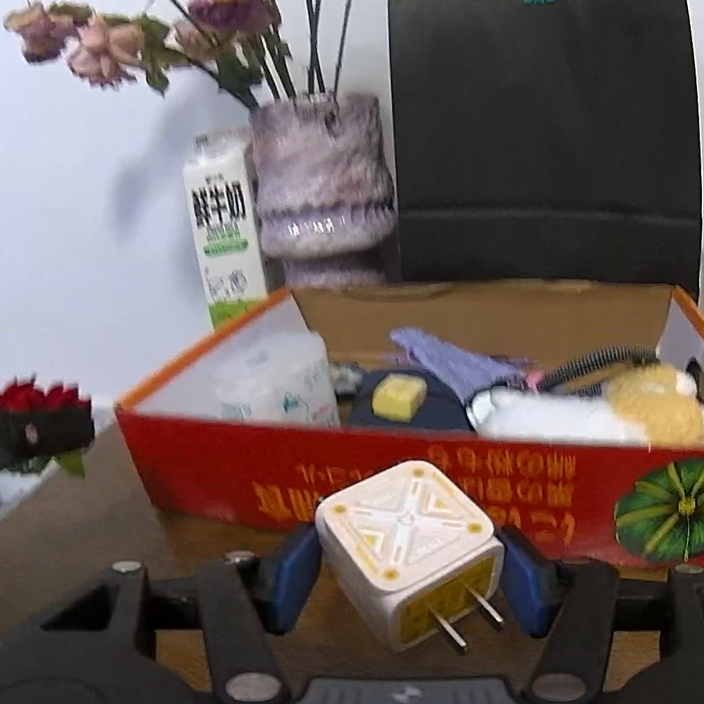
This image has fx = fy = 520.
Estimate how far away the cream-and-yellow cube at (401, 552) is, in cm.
12.8
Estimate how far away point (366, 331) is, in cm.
45.0
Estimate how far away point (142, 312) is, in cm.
70.9
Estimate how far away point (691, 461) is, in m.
0.182
